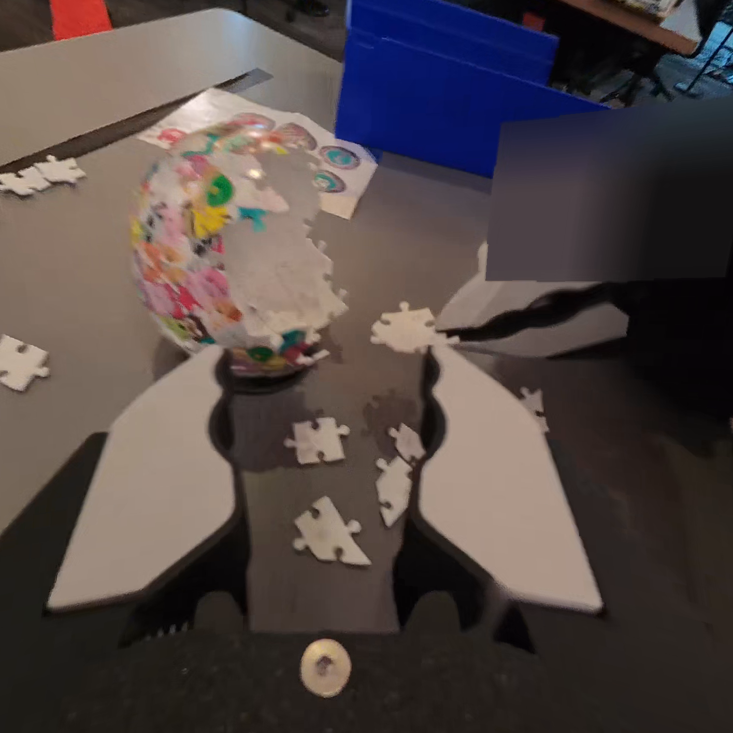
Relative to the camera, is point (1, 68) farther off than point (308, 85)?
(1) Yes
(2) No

(2) No

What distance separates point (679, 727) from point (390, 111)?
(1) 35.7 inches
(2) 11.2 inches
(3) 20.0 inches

(3) 20.0 inches

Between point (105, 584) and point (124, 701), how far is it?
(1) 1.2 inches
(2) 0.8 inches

(2) 0.8 inches

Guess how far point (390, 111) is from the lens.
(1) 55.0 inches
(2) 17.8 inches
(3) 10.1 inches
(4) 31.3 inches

(2) 17.8 inches

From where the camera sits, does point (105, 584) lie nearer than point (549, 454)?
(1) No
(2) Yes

(2) Yes

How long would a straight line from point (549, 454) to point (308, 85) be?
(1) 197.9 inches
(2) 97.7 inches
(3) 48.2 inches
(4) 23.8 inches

(4) 23.8 inches

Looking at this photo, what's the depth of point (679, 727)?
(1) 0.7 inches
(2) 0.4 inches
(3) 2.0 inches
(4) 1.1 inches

(3) 2.0 inches

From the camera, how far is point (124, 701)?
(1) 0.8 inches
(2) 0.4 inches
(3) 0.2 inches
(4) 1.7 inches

(4) 1.7 inches

